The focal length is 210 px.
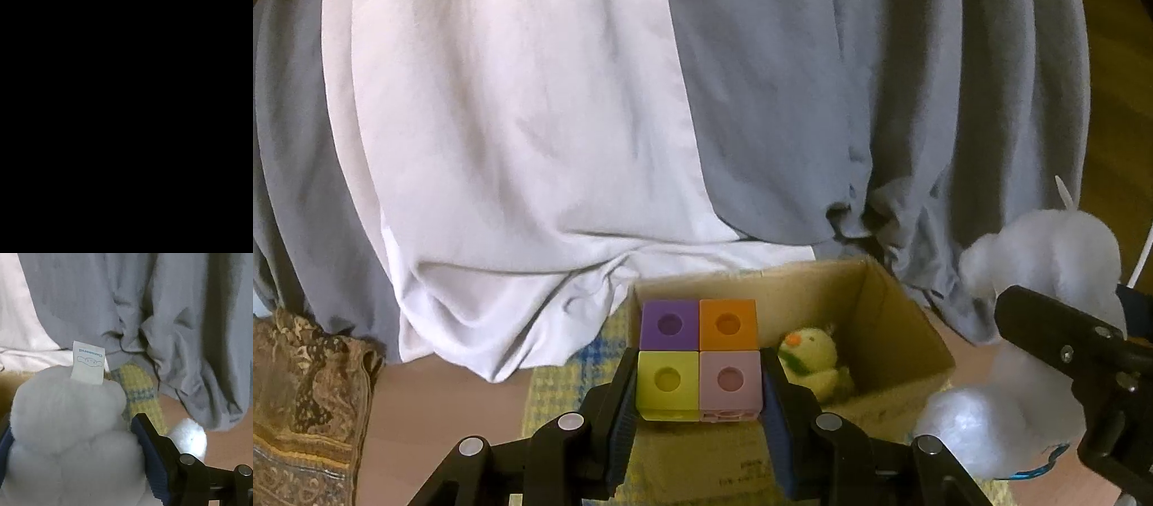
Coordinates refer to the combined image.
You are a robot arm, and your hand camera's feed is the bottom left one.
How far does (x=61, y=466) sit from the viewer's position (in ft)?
0.262

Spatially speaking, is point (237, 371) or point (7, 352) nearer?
point (237, 371)

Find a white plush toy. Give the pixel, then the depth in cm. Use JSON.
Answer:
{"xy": [72, 436], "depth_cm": 8.5}

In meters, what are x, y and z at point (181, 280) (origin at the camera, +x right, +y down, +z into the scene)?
(0.105, -0.169, 0.339)

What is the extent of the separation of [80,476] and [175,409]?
1.460 feet

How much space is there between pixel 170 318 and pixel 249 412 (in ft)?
1.162

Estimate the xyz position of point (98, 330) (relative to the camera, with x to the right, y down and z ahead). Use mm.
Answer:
(-56, -103, 431)

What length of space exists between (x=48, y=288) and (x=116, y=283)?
5.36 inches

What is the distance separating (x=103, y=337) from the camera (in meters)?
0.462

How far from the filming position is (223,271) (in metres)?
0.348

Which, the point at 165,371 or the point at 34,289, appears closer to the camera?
the point at 34,289

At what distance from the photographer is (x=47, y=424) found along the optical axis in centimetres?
8.2

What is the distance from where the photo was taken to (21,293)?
1.318 ft

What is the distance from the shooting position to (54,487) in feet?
0.253

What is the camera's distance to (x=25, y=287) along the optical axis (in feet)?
1.301

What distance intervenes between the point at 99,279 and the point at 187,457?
0.342 metres

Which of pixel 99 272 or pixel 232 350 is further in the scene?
pixel 232 350

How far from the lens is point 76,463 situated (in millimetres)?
81
